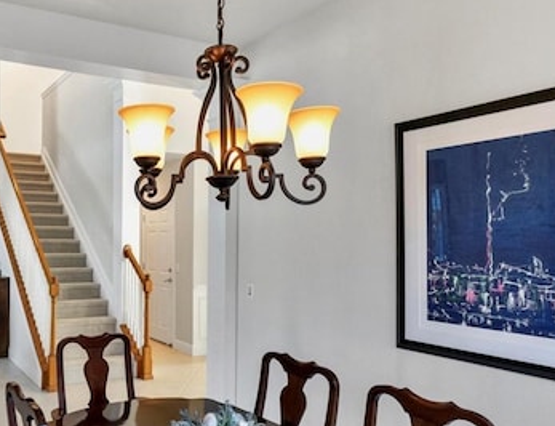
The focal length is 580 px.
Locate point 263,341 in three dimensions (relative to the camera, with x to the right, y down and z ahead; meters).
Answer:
(-0.10, 0.83, 3.73)

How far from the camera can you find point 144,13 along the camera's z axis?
3406 mm

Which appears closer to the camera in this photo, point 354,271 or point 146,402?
point 146,402

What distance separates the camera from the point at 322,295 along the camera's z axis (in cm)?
335

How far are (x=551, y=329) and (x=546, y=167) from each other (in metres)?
0.61

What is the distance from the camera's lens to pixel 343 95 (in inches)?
130

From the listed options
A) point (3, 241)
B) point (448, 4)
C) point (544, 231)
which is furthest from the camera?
point (3, 241)

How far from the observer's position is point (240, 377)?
154 inches

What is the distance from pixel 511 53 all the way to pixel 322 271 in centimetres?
143

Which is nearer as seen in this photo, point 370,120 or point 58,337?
point 370,120

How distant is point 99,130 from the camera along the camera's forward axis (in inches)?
270

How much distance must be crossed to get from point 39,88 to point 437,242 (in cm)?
774

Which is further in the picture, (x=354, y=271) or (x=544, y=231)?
(x=354, y=271)

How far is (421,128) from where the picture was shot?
9.36 ft

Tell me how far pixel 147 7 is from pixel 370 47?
4.15 feet

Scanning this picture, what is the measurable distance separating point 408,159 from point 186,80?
5.74 feet

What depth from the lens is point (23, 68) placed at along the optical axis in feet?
27.9

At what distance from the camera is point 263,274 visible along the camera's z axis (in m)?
3.78

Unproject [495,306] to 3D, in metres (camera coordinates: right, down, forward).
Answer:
(0.87, 0.39, 2.52)

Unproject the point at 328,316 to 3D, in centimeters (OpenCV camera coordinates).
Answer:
(27, 58, 329)

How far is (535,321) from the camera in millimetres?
2392

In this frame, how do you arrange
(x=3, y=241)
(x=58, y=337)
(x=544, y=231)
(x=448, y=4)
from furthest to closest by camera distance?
(x=3, y=241)
(x=58, y=337)
(x=448, y=4)
(x=544, y=231)

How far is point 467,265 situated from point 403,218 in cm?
39
